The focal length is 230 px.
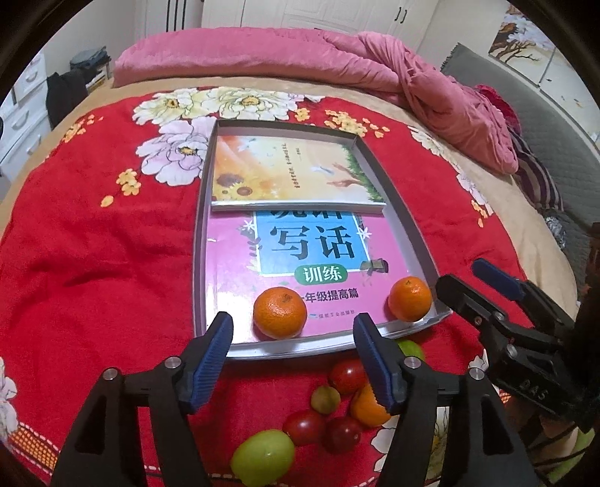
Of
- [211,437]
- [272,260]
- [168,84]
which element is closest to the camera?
[211,437]

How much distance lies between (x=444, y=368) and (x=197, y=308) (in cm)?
24.1

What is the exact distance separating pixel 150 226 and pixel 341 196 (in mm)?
210

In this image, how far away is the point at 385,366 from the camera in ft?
0.24

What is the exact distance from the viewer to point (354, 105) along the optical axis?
424 millimetres

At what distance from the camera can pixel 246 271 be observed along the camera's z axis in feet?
0.65

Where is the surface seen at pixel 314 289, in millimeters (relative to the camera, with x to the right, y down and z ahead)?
(16, 29, 202)

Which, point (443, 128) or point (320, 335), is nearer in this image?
point (320, 335)

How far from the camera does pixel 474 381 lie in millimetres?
56

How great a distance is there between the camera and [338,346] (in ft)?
0.50

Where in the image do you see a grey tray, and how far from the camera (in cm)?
(201, 244), 18.6 cm

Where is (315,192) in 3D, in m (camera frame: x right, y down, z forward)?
(0.023, -0.072, 0.253)

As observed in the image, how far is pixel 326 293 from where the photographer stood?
20.3 centimetres

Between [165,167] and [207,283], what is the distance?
0.16 meters

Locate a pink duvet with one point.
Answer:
[338, 56]

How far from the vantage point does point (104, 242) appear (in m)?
0.17

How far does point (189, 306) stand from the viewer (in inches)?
6.84

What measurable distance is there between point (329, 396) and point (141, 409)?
0.14 meters

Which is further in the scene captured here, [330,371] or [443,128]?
[443,128]

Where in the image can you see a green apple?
[263,455]
